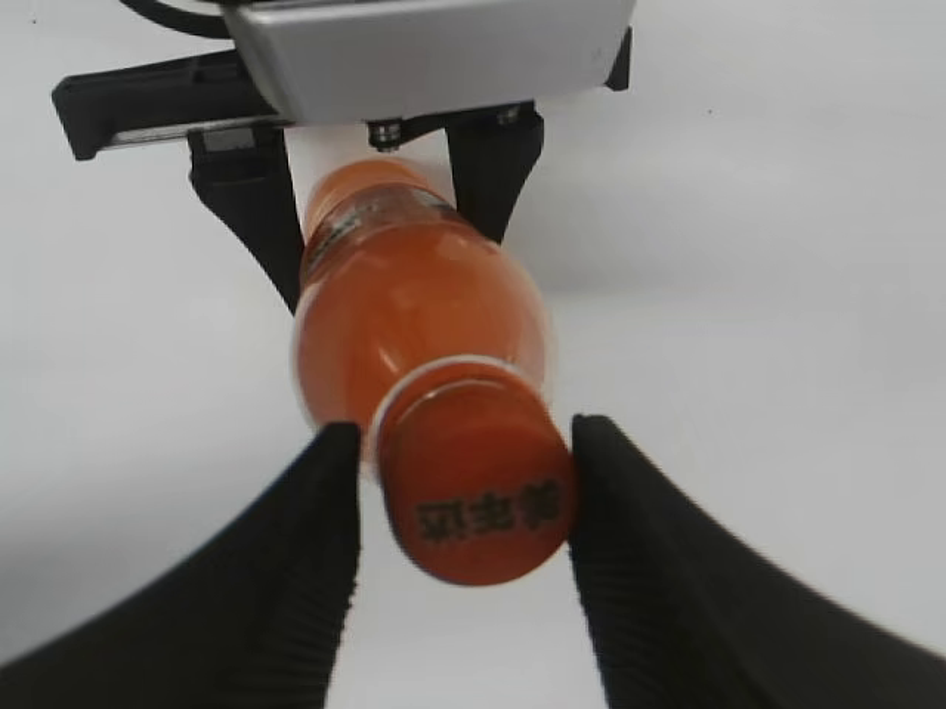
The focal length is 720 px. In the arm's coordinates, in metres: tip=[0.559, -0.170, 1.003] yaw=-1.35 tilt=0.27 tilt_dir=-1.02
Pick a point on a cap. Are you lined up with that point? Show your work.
Cap: pixel (475, 480)
Where the gripper would land: (469, 480)
Offset right in the image ≈ -0.005 m
Offset up in the image ≈ 0.012 m
Image right, in the arm's axes = (cos(yaw), sin(yaw)) = (cos(-1.35), sin(-1.35)) = (0.219, -0.976)
Image up, in the arm's axes = (-sin(yaw), cos(yaw)) = (0.976, 0.219)
Move = offset right * image right + offset up * image up = -0.005 * (0.219, -0.976) + 0.012 * (0.976, 0.219) = (0.011, 0.008) m
Goal = tip + move = (0.559, -0.170) + (0.011, 0.008) = (0.570, -0.162) m
Length of the move = sqrt(0.011^2 + 0.008^2) = 0.014 m
Lined up (within 0.02 m)? 0.014 < 0.02, so yes
